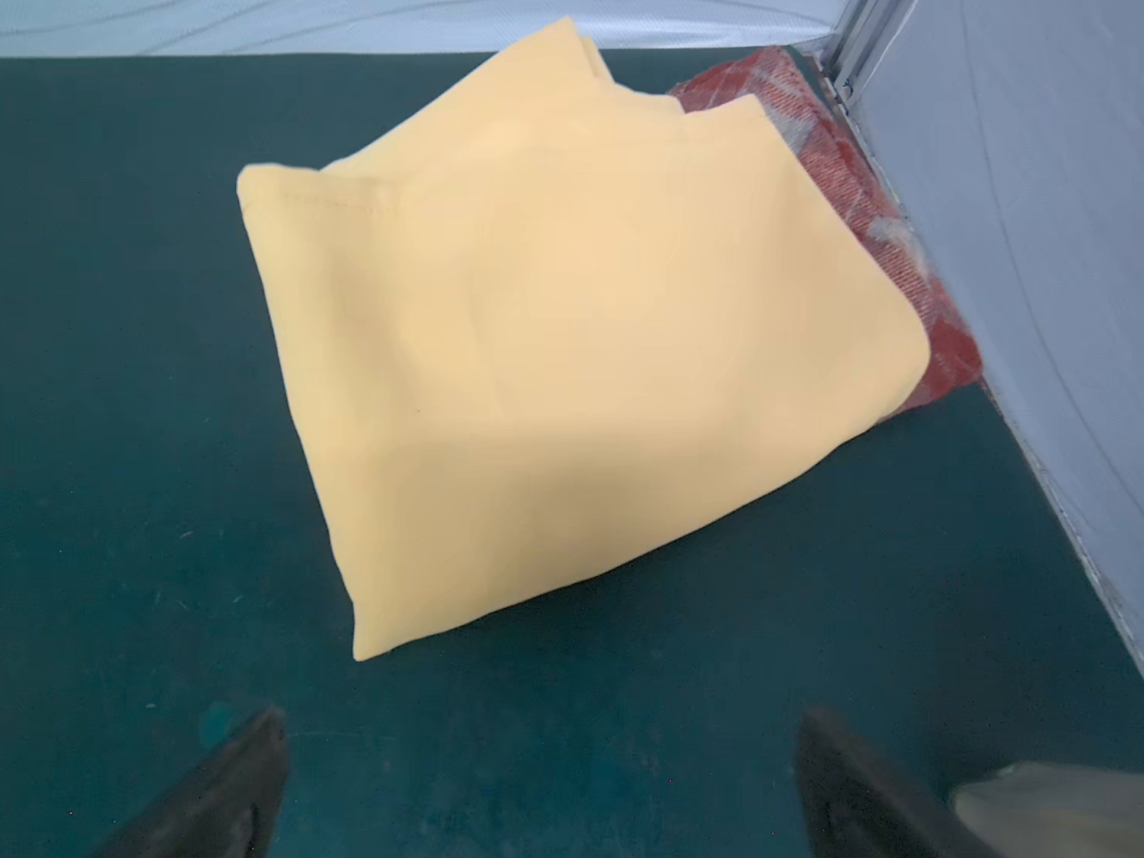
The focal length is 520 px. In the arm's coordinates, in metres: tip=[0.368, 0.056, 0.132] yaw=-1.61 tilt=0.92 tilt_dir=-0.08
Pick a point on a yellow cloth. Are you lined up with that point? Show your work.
Yellow cloth: at (592, 327)
Spot straight below the gripper: (512, 727)
Error right in the image: about 0.029 m
Error up in the image: about 0.135 m
Image right, in the arm's axes = (cos(yaw), sin(yaw)) = (cos(-1.61), sin(-1.61)) = (-0.039, -0.999)
Image up, in the arm's axes = (-sin(yaw), cos(yaw)) = (0.999, -0.039)
Move = error right * image right + error up * image up = 0.029 * (-0.039, -0.999) + 0.135 * (0.999, -0.039) = (0.134, -0.034) m
New position = tip + move = (0.368, 0.056) + (0.134, -0.034) = (0.502, 0.022) m
Length of the move = sqrt(0.134^2 + (-0.034)^2) = 0.138 m
Lined up (within 0.02 m)? 0.138 >= 0.02, so no
